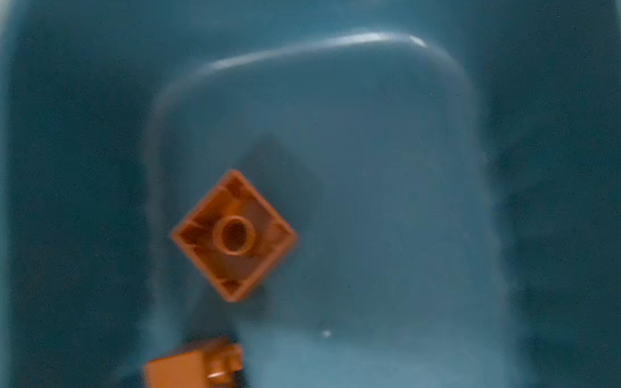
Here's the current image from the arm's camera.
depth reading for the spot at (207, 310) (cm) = 15
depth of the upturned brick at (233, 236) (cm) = 14
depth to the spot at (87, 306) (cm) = 12
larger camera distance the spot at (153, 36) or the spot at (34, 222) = spot at (153, 36)
